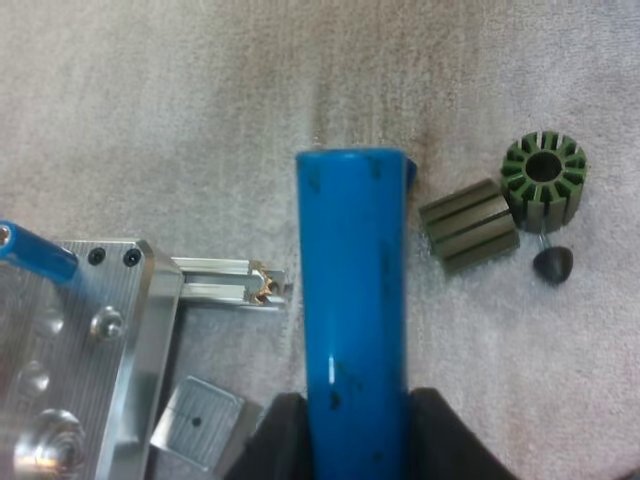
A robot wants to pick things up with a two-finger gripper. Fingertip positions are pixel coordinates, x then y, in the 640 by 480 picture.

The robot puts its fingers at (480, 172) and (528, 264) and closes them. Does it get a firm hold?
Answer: Yes

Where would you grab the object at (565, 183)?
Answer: [[475, 177], [538, 264]]

